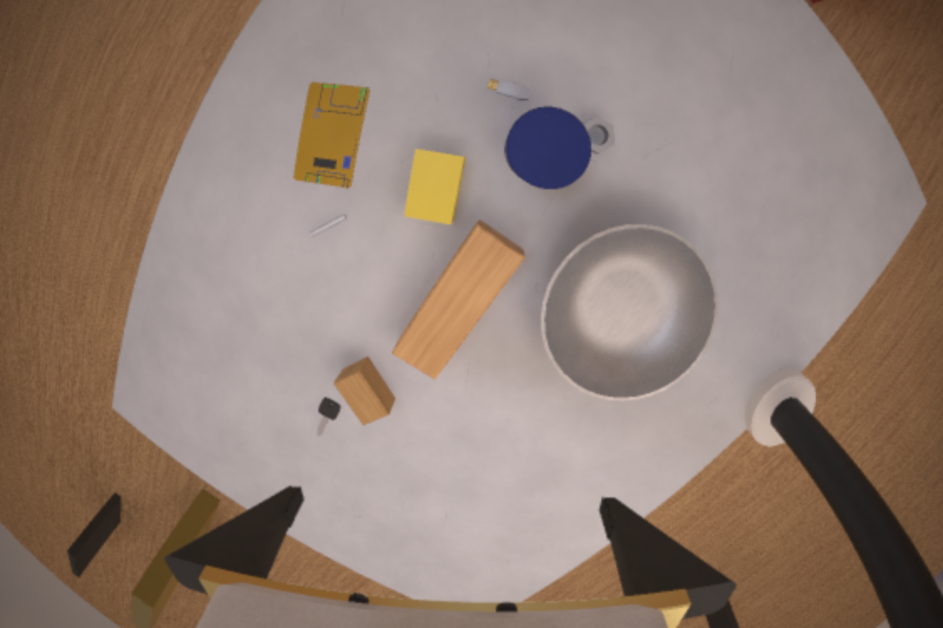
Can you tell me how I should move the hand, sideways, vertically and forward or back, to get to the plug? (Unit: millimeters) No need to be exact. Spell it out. right: thirty millimetres; up: one hundred seventy-three millimetres; forward: two hundred thirty-four millimetres
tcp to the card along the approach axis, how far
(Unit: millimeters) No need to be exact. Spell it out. two hundred forty-four millimetres
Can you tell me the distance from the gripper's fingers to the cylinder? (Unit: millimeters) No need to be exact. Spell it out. two hundred eighteen millimetres
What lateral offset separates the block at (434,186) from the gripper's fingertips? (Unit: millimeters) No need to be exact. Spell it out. left: twenty-six millimetres
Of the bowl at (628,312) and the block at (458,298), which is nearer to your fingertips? the block
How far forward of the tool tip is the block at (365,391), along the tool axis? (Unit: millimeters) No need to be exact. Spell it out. two hundred twenty-two millimetres
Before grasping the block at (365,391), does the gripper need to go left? yes
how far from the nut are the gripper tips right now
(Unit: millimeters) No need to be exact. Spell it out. two hundred ninety millimetres
